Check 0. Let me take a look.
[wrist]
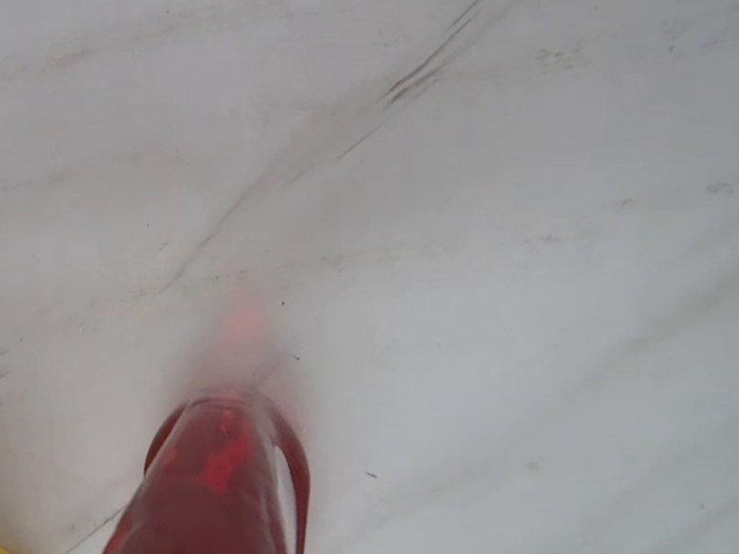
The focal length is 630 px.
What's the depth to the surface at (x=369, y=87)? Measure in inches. 9.4
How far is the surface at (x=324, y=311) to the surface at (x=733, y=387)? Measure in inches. 5.3
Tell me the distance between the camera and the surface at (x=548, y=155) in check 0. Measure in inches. 9.6
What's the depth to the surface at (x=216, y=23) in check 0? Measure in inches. 9.2
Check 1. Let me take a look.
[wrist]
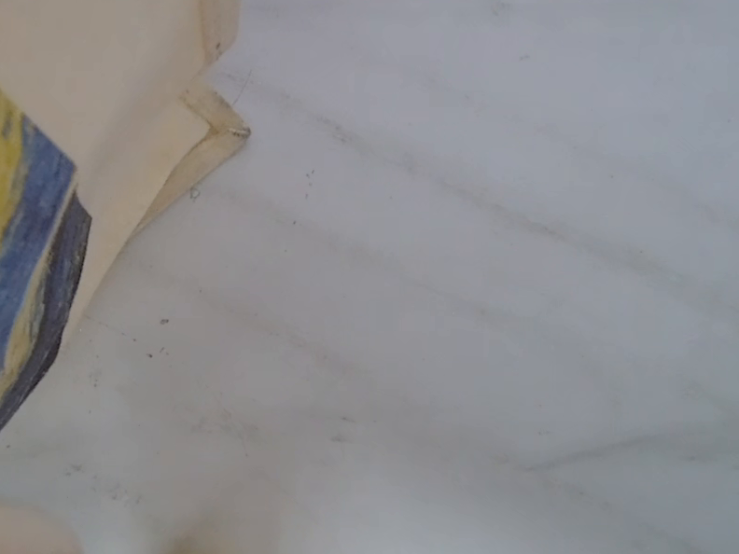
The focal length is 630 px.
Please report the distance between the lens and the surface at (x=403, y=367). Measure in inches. 10.1
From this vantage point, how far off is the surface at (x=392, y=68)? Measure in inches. 11.6
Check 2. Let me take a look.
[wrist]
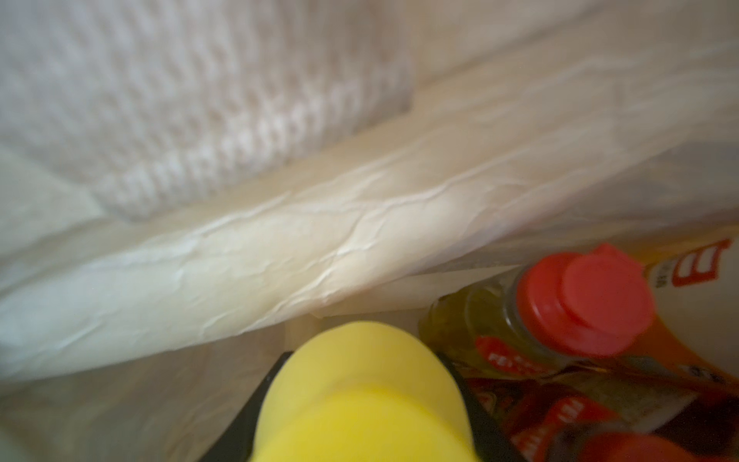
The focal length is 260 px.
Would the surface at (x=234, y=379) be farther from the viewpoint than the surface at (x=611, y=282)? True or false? true
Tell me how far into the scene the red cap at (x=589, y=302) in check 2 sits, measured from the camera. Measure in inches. 2.8
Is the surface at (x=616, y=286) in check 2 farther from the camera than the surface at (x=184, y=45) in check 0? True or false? false
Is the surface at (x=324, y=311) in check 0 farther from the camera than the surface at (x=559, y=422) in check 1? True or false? false
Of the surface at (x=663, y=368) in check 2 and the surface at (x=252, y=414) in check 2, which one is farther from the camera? surface at (x=663, y=368) in check 2
